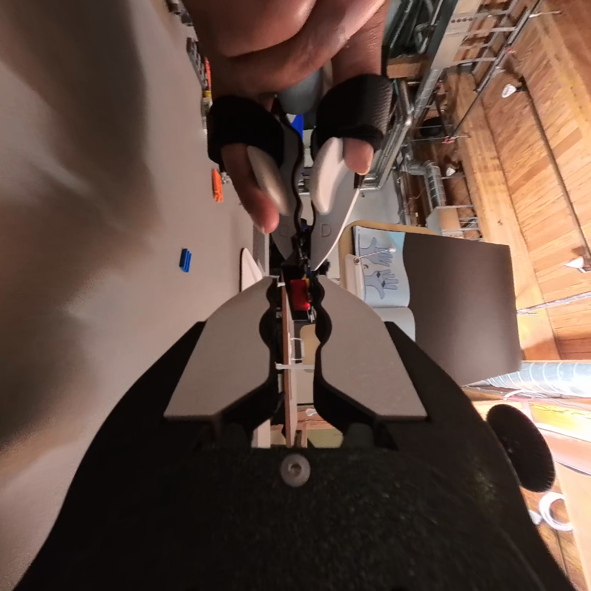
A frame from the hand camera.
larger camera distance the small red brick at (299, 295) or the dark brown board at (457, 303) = the dark brown board
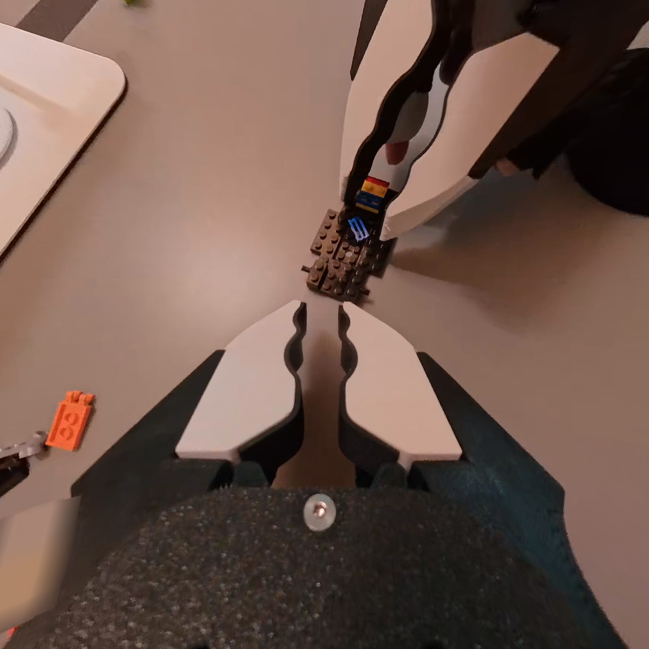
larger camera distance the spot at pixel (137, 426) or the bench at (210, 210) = the bench at (210, 210)
